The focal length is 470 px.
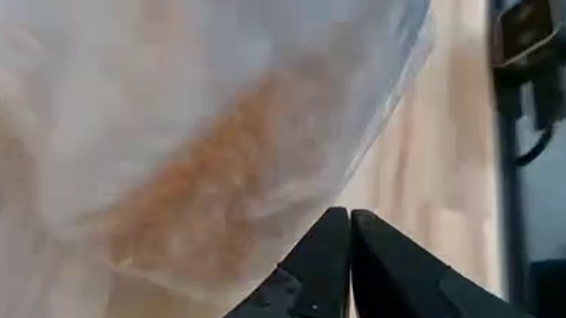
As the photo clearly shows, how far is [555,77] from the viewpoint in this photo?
262 millimetres

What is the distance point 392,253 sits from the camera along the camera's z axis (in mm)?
80

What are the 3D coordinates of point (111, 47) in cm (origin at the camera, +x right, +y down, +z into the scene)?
(-6.8, -4.5, 19.0)

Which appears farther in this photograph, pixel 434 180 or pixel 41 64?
pixel 434 180

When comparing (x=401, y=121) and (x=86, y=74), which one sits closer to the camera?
(x=86, y=74)

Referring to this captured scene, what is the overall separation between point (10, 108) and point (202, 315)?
0.343ft

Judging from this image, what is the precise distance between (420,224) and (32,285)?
0.553 feet

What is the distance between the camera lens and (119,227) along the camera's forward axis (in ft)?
0.57

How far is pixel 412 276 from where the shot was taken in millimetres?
71

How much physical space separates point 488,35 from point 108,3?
23.8 centimetres

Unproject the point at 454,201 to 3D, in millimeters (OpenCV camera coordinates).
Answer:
(92, 22, 246)

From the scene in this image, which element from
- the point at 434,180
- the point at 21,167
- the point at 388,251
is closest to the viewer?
the point at 388,251

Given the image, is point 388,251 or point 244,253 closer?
point 388,251

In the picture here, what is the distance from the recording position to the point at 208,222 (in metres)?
0.19

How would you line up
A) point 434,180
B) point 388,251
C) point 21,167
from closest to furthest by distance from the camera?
point 388,251
point 21,167
point 434,180

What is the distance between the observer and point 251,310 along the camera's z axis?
62mm

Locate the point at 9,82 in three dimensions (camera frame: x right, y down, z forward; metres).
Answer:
(-0.102, -0.029, 0.180)

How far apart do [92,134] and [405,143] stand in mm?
153

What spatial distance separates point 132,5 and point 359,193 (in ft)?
0.43

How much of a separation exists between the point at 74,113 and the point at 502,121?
0.24 m

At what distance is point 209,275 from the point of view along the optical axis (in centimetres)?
18.1

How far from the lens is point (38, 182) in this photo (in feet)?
0.57

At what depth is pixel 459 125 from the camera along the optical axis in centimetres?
26.6
